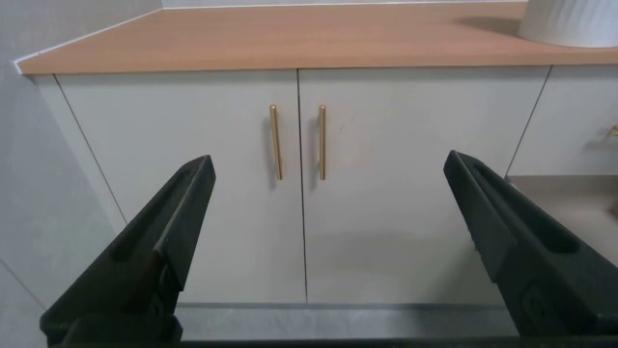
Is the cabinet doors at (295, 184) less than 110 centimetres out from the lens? Yes
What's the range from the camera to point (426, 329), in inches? 34.4 inches
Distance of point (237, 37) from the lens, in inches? 22.7 inches
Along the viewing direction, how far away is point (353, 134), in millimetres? 534 millimetres
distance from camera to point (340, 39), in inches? 21.3 inches
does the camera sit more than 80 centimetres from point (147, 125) No
